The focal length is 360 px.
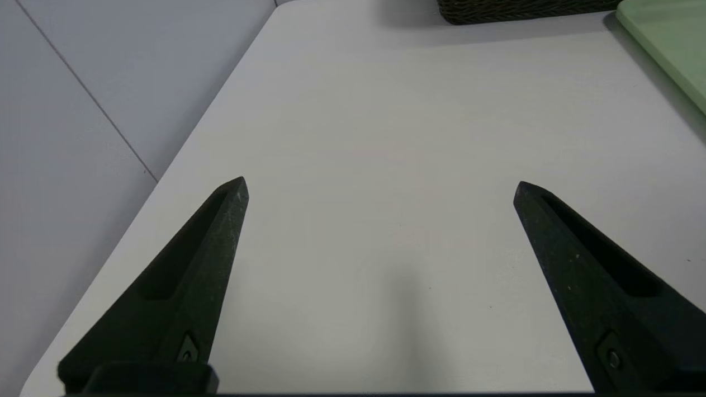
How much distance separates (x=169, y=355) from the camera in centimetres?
6.7

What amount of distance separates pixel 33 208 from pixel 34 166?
0.027 m

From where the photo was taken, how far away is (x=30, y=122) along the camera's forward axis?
224 mm

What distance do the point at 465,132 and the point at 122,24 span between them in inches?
11.59

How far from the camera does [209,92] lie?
1.357 ft

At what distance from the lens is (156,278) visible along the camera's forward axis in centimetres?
7.9

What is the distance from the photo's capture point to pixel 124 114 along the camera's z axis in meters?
0.296

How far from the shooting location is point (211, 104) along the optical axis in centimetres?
39.3

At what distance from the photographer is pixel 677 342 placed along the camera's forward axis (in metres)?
0.065

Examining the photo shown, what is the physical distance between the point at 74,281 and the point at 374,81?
0.307 m

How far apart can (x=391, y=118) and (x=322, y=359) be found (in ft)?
0.697

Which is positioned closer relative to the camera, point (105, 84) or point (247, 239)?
point (247, 239)

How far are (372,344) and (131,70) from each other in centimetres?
29.3

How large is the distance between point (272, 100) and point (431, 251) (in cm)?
24.6

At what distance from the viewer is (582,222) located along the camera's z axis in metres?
0.095

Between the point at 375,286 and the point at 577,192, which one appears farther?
the point at 577,192

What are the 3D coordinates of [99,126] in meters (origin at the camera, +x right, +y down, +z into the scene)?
(-0.193, -0.055, 0.272)

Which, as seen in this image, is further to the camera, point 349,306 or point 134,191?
point 134,191

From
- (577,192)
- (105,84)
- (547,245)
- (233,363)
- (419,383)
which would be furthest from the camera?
(105,84)

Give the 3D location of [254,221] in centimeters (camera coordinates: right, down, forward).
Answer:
(-7.2, 1.7, 26.5)

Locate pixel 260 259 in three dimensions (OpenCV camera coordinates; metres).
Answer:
(-0.062, 0.041, 0.240)

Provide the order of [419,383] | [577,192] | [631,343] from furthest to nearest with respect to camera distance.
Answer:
[577,192]
[419,383]
[631,343]

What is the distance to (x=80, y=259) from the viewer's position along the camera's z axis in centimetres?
25.4
